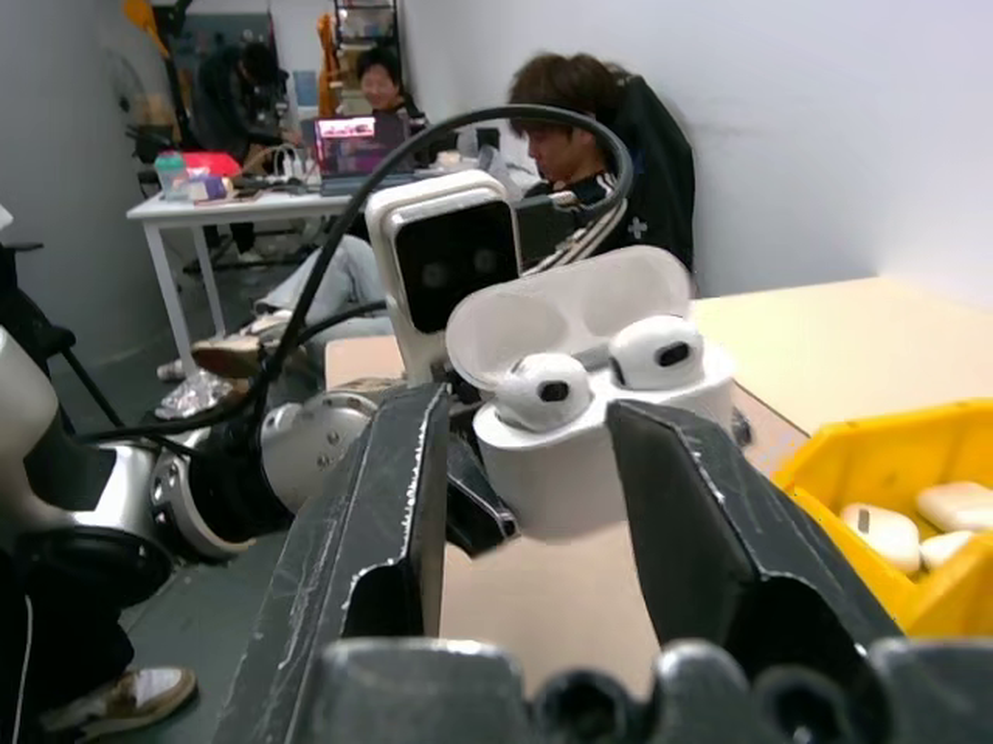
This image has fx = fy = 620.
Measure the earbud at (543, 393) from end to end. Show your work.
True span ≈ 1.7 cm
Edge pixels: (543, 354), (543, 431)
Span in the image = 431 − 354 = 77 px
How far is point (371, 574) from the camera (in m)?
0.057
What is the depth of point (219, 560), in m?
0.293
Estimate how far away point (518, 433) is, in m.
0.128
